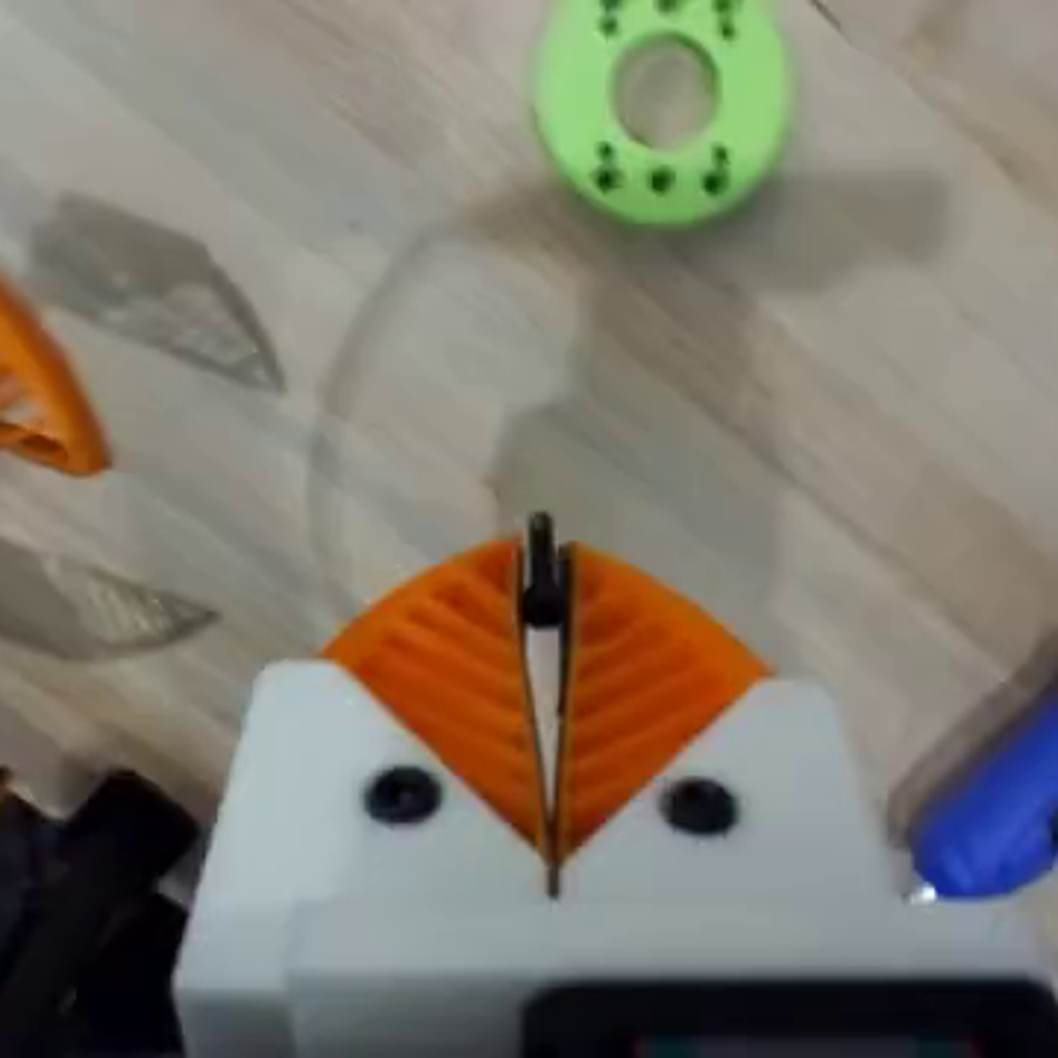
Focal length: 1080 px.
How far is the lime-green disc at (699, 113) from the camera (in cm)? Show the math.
True size ≈ 8.7 cm
Edges: (536, 113), (789, 113)
Apparent size = 789 - 536 = 253 px
Depth = focal length · true size / apparent size = 1080 · 8.7 / 253 = 37.1 cm
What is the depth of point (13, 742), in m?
0.459
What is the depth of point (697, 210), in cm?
38.0
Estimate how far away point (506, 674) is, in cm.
16.6
